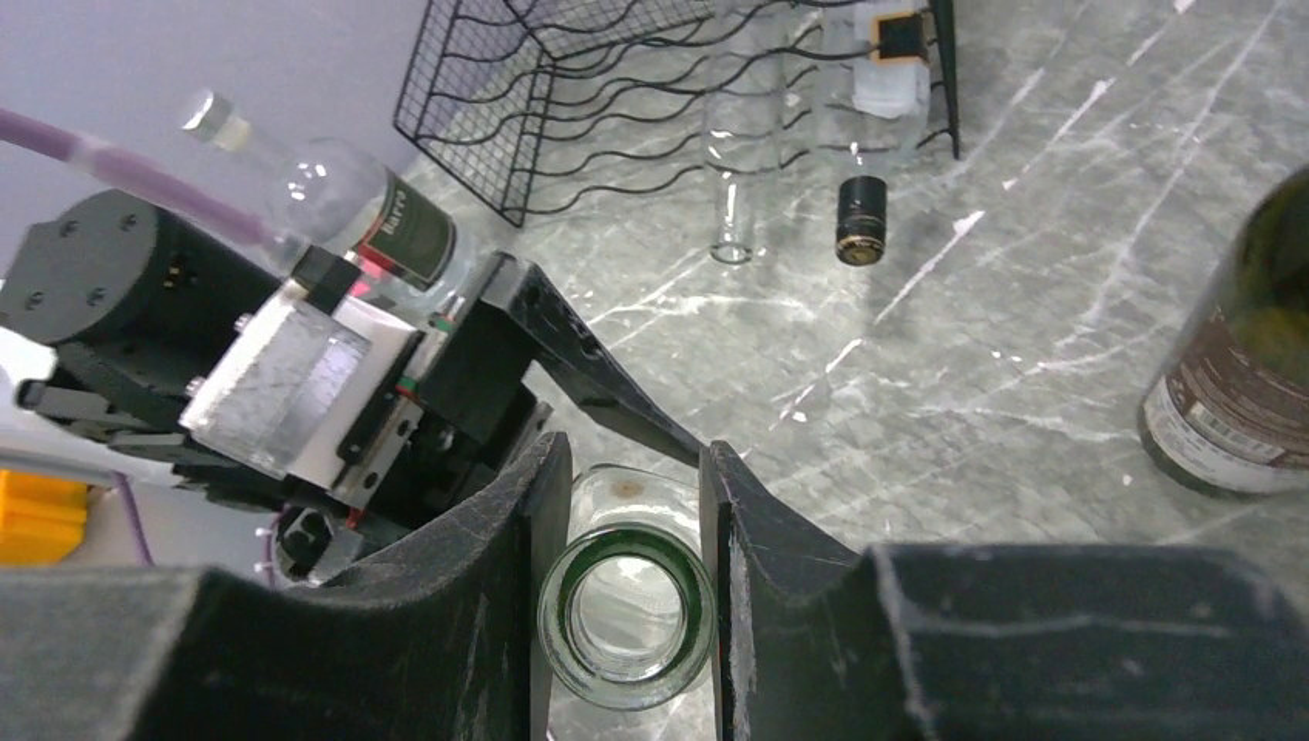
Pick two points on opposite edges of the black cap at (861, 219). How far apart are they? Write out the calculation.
Real size ≈ 5.2 cm
Edges: (859, 265), (863, 177)
Size in pixels = √((863 − 859)² + (265 − 177)²) = 88 px
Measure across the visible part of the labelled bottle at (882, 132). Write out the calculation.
Real size ≈ 7.5 cm
Edges: (815, 132), (923, 132)
Size in pixels = 923 − 815 = 108 px
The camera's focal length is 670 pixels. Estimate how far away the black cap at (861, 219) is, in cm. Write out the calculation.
Depth = focal length × real size ÷ size in pixels = 670 × 5.2 ÷ 88 = 39.6 cm
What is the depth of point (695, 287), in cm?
50.2
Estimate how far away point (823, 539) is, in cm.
8.7
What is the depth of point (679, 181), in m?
0.545
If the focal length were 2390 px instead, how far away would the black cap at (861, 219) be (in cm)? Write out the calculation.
Depth = focal length × real size ÷ size in pixels = 2390 × 5.2 ÷ 88 = 141.2 cm
